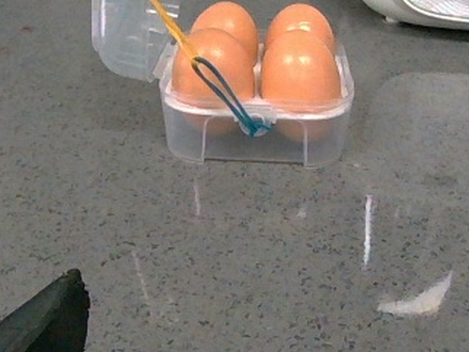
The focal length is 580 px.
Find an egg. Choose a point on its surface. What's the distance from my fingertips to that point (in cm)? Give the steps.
Where the fingertips would meet: pixel (322, 292), depth ≈ 10.2 cm
Egg: pixel (229, 16), depth ≈ 32.0 cm
Forward = object depth − fingertip depth = 32.0 − 10.2 = 21.8 cm
Right of the fingertips ≈ -3.2 cm
Down from the fingertips ≈ -10.6 cm
Distance = √(forward² + right² + down²) = √(21.8² + (-3.2)² + (-10.6)²) = 24.5 cm
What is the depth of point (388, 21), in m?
0.51
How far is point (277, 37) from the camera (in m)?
0.32
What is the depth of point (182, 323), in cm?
21.0
